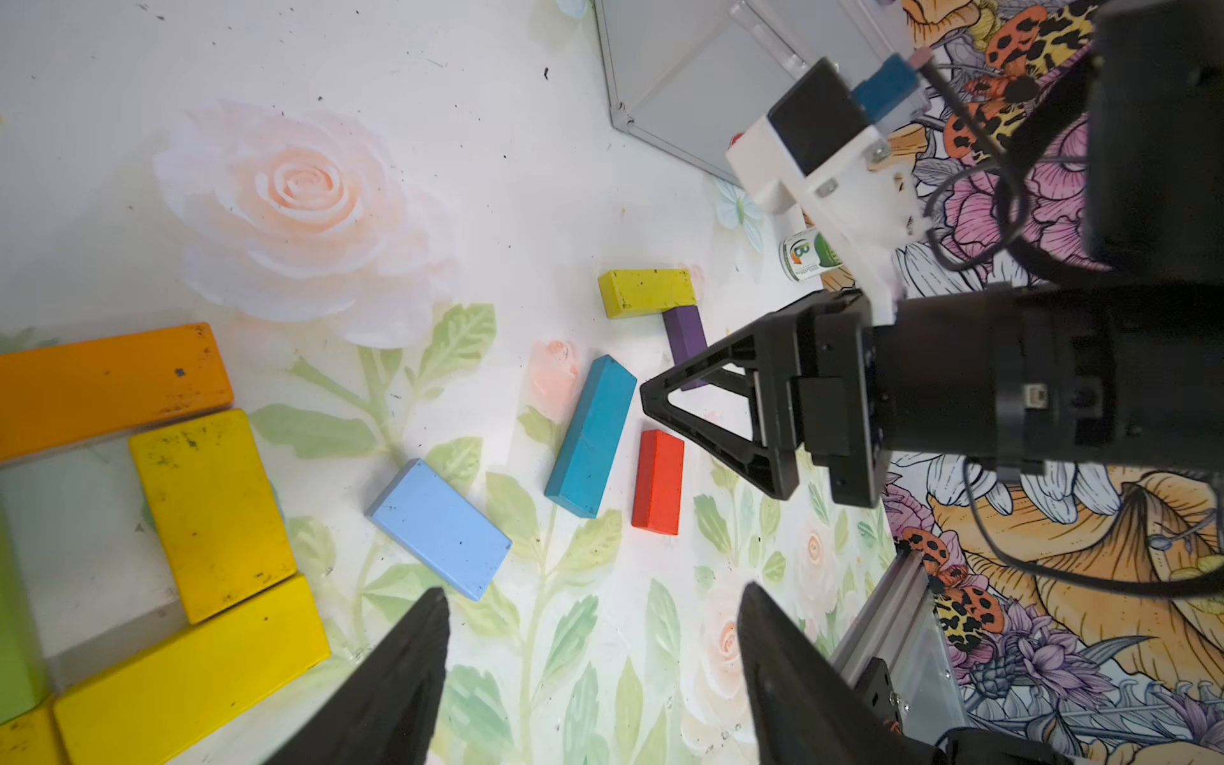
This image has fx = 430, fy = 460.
The z-distance from the camera to the orange block near (106, 387) is 135 mm.
The longest side of the short yellow block near (212, 514) is approximately 59 mm.
distance from the short yellow block near (212, 514) to the long yellow block near (192, 669) is roughly 43 mm
